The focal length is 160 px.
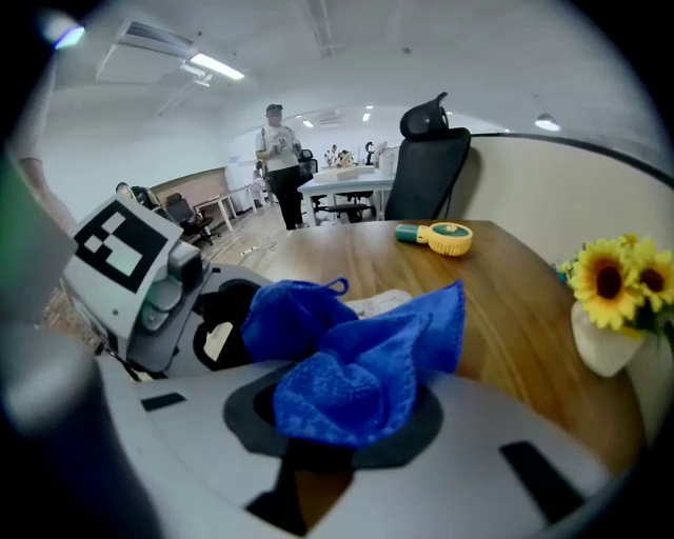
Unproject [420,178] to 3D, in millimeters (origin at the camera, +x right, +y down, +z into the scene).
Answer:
(341, -388, 570)

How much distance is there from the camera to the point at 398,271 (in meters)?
0.238

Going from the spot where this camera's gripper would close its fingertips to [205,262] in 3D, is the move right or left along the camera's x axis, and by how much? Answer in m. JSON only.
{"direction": "left", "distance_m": 0.108}

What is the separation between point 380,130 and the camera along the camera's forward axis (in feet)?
9.836

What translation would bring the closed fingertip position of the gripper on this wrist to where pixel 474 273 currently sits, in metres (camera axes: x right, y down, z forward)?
(0.224, -0.050, 0.105)

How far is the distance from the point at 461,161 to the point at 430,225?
0.258 meters

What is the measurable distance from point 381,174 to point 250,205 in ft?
13.415

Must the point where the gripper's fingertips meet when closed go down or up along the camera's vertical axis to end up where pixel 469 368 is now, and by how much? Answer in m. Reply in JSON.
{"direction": "down", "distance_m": 0.040}

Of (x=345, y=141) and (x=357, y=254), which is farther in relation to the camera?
(x=345, y=141)

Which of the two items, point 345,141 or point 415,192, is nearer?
point 415,192

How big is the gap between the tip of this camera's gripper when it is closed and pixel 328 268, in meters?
0.166

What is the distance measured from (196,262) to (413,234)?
1.038 feet

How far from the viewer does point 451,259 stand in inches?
9.66

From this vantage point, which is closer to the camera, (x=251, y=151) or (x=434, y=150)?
(x=434, y=150)

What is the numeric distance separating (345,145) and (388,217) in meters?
3.743

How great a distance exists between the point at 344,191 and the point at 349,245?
89.2 centimetres

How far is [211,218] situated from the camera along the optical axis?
8.145ft

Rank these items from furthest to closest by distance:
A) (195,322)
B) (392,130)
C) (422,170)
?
1. (392,130)
2. (422,170)
3. (195,322)

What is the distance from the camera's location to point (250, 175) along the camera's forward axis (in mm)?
3815

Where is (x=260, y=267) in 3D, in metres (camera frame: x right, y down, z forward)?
(-0.867, -0.034, 1.656)

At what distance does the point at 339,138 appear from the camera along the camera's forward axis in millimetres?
3229

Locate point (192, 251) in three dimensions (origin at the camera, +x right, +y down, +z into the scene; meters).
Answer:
(-0.109, -0.015, 0.093)

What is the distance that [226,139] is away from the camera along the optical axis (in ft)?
9.429

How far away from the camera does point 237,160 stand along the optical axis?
3353mm

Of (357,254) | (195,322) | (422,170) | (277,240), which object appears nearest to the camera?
(195,322)

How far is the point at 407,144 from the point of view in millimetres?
661

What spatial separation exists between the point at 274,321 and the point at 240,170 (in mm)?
5183
